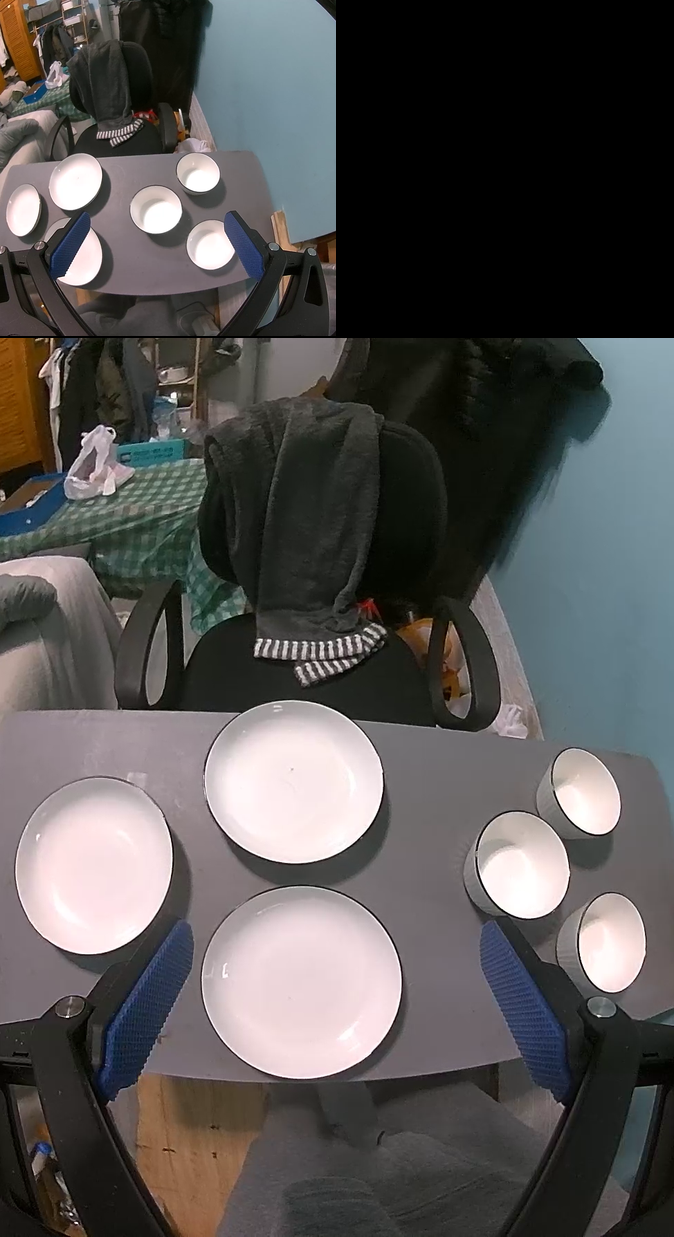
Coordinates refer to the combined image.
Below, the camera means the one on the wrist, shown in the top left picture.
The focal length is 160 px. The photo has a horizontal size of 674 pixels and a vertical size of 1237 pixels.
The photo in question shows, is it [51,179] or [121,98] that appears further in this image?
[121,98]

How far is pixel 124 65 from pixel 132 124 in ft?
0.995

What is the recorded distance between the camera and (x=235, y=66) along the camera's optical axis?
49.9cm

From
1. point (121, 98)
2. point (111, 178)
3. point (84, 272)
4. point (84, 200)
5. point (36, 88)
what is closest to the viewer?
point (84, 272)

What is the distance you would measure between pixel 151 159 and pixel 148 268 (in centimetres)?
29.3

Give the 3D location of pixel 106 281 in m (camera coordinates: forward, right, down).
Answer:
(0.285, -0.140, 0.268)

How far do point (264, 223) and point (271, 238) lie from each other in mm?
51

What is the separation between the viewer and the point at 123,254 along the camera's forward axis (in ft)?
1.066

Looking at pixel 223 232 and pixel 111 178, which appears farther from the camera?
pixel 111 178

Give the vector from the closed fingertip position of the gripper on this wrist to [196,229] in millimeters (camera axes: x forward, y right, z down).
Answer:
(191, 69, 95)

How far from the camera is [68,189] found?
0.384 metres

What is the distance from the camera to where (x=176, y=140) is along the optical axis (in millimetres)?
581

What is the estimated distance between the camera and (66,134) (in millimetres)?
1194

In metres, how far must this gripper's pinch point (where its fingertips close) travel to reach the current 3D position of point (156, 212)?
0.257

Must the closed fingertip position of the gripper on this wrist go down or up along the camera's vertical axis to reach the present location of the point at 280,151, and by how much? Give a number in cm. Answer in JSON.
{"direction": "up", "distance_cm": 8.2}

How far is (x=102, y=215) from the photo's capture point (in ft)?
1.207

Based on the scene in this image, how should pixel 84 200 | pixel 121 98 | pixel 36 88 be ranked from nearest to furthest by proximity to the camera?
pixel 84 200 → pixel 121 98 → pixel 36 88

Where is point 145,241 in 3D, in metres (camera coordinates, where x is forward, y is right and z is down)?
(0.346, -0.050, 0.171)

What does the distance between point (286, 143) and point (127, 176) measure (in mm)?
447

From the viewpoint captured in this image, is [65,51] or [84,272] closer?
[84,272]

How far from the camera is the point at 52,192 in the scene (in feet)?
1.164

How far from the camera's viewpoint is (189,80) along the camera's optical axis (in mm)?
1012

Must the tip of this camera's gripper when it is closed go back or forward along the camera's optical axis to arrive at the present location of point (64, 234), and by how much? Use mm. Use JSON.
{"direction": "back", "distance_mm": 58}

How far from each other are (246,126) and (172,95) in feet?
2.418

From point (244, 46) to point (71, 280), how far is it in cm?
86.7

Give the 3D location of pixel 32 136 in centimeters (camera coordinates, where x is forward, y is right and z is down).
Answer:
(80.4, -94.0, -22.4)

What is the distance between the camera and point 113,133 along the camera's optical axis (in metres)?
0.768
